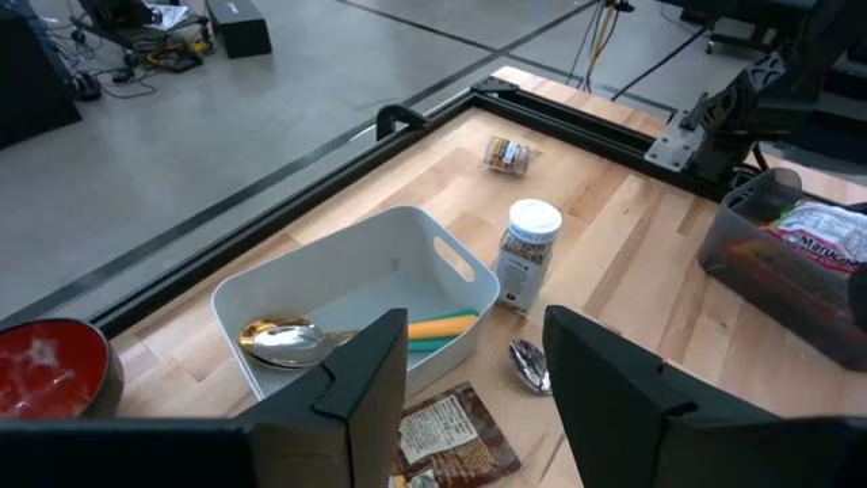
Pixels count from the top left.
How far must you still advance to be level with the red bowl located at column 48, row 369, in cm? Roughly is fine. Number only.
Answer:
17
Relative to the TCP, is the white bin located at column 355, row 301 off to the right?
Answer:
No
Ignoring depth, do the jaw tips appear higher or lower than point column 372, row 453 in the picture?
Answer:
Higher
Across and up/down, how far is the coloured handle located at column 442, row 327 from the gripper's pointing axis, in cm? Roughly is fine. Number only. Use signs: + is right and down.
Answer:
[-1, 14]
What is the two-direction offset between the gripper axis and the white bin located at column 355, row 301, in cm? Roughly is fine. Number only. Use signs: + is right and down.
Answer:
[-9, 14]
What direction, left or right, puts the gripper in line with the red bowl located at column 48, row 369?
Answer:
left
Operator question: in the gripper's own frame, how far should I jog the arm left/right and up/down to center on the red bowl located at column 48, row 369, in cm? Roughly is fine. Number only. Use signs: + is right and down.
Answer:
[-30, 14]
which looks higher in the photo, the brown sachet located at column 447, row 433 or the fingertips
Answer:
The fingertips
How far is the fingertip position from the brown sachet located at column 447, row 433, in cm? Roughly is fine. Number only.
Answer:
26
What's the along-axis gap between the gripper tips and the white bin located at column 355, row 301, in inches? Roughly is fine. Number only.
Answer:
11
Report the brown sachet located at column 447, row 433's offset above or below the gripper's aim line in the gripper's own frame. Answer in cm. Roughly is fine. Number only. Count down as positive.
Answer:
19
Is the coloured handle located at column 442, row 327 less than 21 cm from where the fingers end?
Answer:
No
